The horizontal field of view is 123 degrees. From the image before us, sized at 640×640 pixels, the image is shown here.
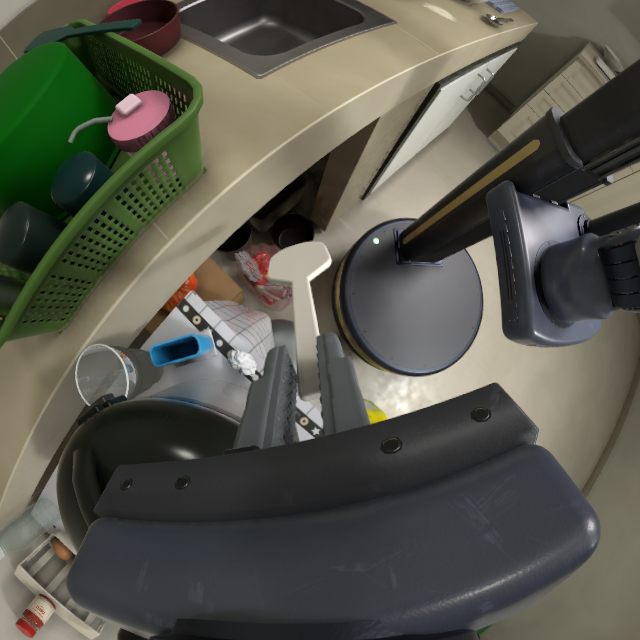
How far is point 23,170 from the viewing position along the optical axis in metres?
0.177

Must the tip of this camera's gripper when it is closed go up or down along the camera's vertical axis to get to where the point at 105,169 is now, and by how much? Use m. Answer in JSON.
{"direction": "up", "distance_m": 0.165}

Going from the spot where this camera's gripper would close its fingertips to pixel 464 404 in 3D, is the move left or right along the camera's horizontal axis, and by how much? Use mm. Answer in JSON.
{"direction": "right", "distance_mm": 40}

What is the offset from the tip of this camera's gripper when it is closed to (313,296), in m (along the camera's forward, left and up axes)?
(1.050, 0.019, 0.114)

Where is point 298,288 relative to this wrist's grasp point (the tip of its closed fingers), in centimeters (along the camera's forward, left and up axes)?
(7.1, 0.9, 4.3)

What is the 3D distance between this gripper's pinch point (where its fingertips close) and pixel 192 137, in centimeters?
23.3

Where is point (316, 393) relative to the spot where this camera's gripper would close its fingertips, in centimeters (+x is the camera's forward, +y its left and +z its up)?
(-1.3, -0.5, -1.7)

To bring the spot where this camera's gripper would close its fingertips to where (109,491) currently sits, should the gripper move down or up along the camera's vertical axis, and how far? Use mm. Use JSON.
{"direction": "down", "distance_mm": 29}

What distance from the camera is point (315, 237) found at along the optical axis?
1221 mm

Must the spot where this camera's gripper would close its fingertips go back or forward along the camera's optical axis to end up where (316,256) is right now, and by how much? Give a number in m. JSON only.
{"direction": "forward", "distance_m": 0.110}

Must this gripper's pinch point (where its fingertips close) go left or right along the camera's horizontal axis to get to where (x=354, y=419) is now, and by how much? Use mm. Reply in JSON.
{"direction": "right", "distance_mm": 17}

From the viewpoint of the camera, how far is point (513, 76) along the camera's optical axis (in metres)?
1.226

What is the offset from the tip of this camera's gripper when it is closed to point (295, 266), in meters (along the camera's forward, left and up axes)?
(0.104, 0.014, 0.066)

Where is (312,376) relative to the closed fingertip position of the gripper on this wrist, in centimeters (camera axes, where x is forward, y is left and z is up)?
(-0.4, -0.3, -1.0)

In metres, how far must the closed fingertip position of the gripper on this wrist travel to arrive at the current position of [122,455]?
0.172

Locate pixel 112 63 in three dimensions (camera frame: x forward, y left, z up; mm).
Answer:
(229, 289, 357)

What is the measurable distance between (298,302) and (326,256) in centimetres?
6.9

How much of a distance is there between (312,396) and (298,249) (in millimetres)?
183

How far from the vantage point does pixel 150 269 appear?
30.6cm
